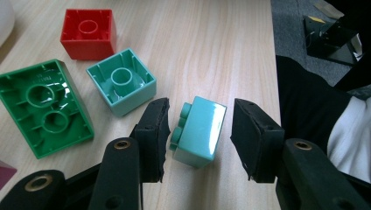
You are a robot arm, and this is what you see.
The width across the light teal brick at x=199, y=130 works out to 24 millimetres.
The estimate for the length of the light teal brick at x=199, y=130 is 40 millimetres.
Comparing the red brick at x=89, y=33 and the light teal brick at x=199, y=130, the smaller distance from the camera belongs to the light teal brick.
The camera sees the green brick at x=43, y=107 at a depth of 104 millimetres.
